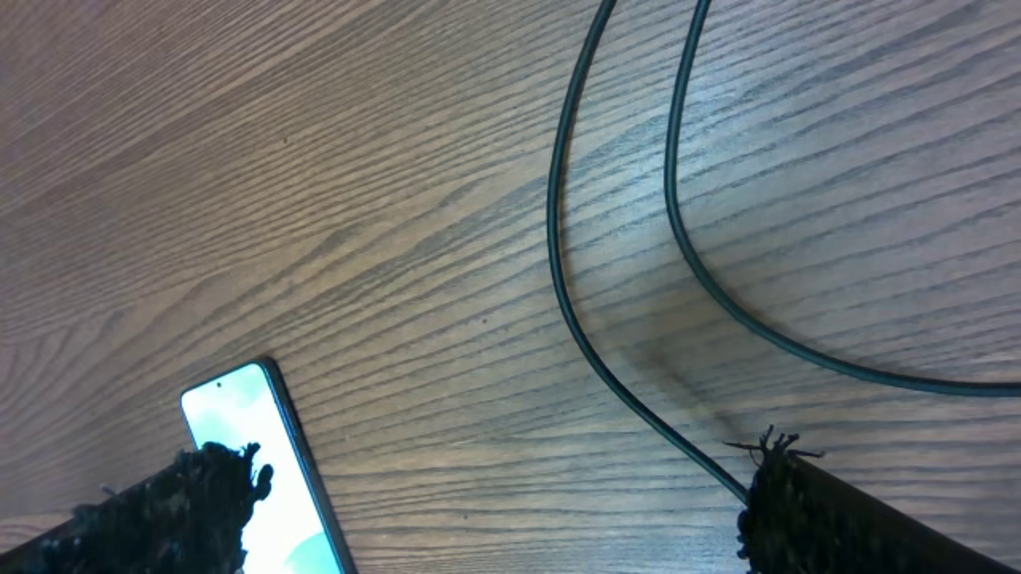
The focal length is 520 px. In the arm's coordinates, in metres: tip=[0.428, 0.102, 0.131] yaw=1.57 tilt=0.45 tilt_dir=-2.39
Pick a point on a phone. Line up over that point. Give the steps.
Phone: at (240, 408)
Where the gripper would land: (608, 334)
Offset right in the image ~ -0.204 m
Offset up in the image ~ -0.057 m
Image right, in the arm's axes = (cos(yaw), sin(yaw)) = (cos(1.57), sin(1.57)) = (0.001, 1.000)
Image up, in the arm's axes = (-sin(yaw), cos(yaw)) = (-1.000, 0.001)
Move = offset right * image right + offset up * image up = -0.204 * (0.001, 1.000) + (-0.057) * (-1.000, 0.001) = (0.057, -0.204) m
Goal = tip + move = (0.428, 0.102) + (0.057, -0.204) = (0.485, -0.102) m
Distance to move = sqrt(0.057**2 + (-0.204)**2) = 0.212 m
Lined up before the move (within 0.02 m)? 0.212 >= 0.02, so no
